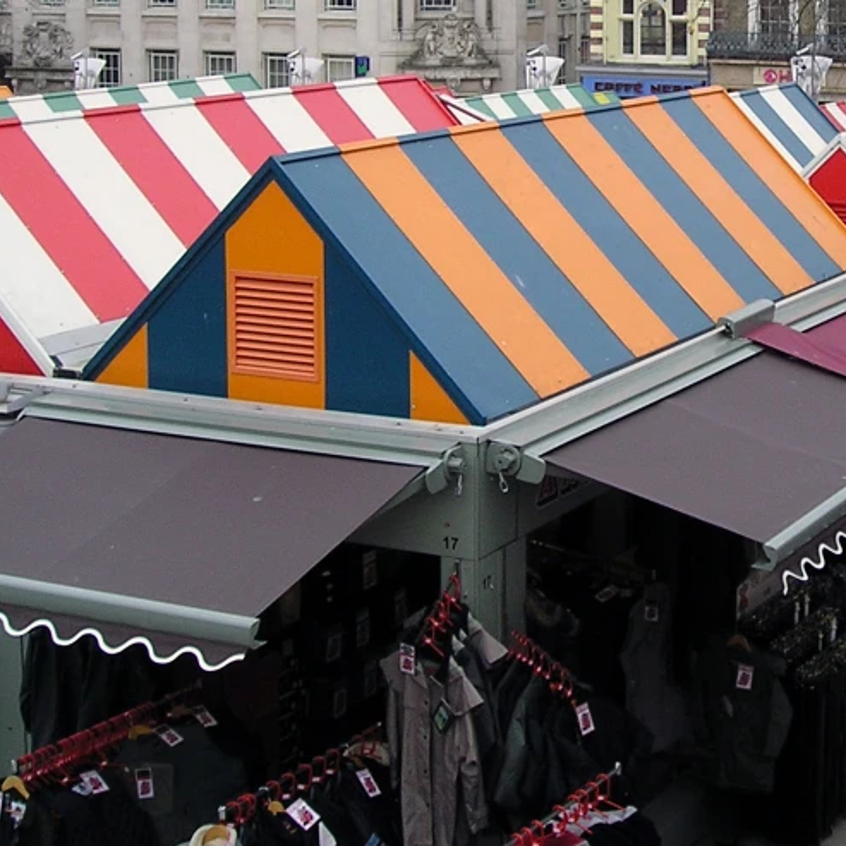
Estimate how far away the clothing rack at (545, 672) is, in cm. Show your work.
Edges: (510, 638), (581, 702)
Physical size ≈ 37.1 cm
Size in pixels = sqrt((581 - 510)^2 + (702 - 638)^2) = 96 px
Focal length ≈ 2110 px
Depth = focal length * physical size / size in pixels = 2110 * 37.1 / 96 = 815.4 cm
